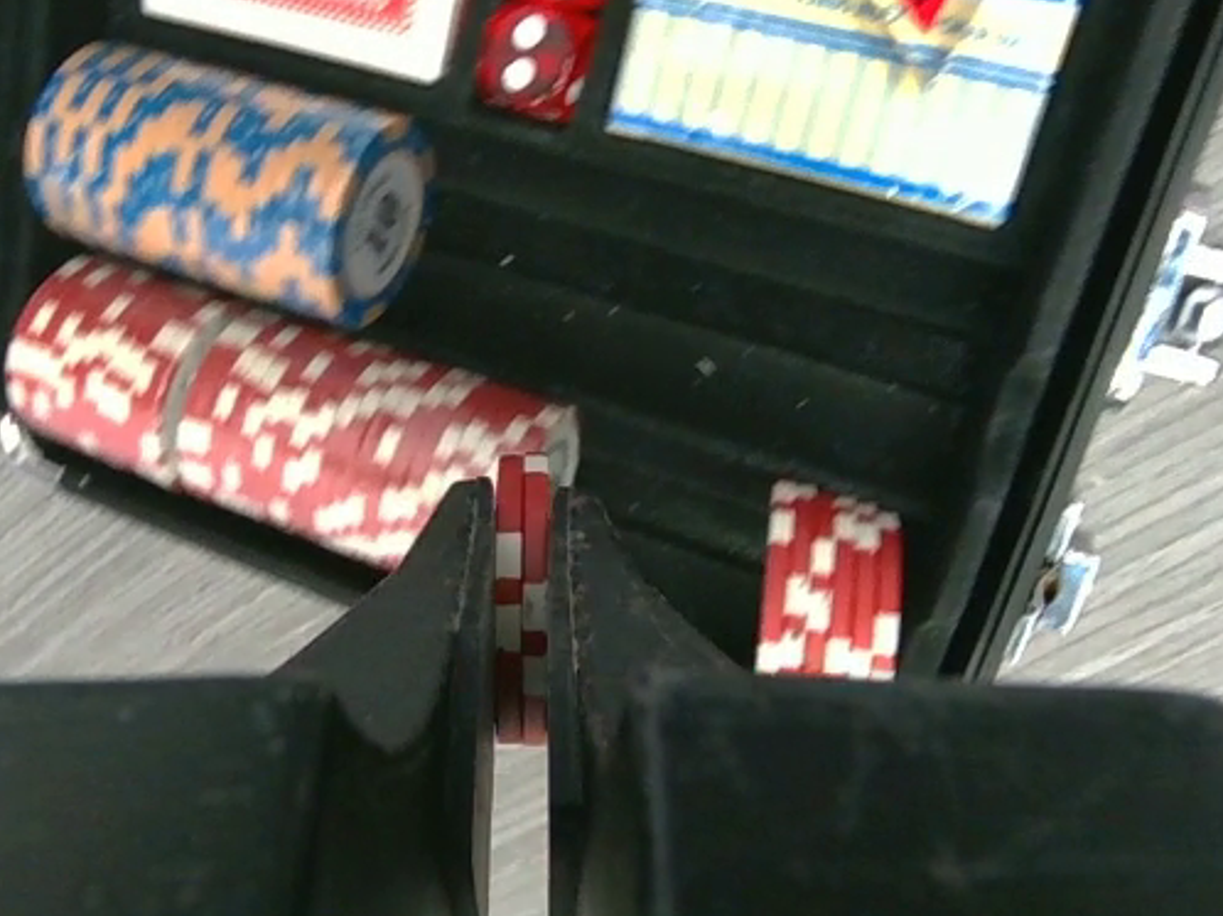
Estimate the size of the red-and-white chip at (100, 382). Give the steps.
True span ≈ 3.7 cm
Edge pixels: (77, 447), (141, 272)
Span in pixels = √((141 − 77)² + (447 − 272)²) = 186 px
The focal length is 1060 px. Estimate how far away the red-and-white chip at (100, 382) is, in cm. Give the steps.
Depth = focal length × true span / span in pixels = 1060 × 3.7 / 186 = 21.1 cm
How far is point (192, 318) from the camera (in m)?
0.206
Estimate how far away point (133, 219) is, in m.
0.195
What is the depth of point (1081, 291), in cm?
15.4
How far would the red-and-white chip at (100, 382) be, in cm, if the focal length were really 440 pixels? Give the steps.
Depth = focal length × true span / span in pixels = 440 × 3.7 / 186 = 8.8 cm
